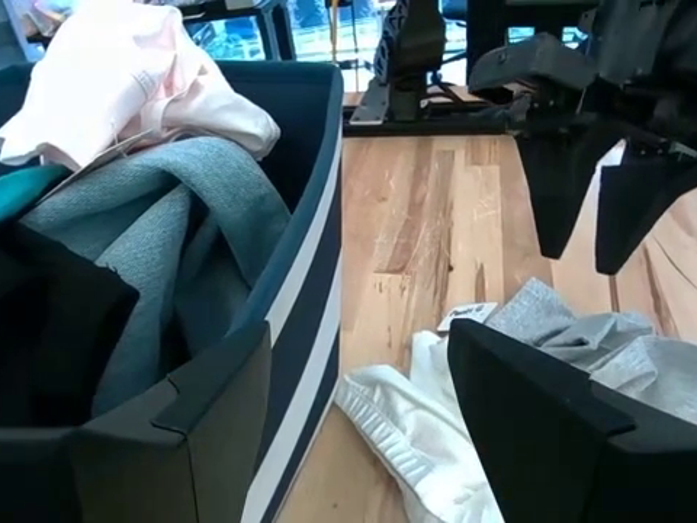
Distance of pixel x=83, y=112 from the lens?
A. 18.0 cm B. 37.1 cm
A
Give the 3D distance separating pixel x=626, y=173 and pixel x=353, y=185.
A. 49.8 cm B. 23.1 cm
A
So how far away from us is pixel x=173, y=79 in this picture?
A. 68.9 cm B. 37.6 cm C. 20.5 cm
C
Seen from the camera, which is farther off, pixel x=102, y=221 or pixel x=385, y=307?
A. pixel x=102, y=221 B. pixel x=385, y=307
B
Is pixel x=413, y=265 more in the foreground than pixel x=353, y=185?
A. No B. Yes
B
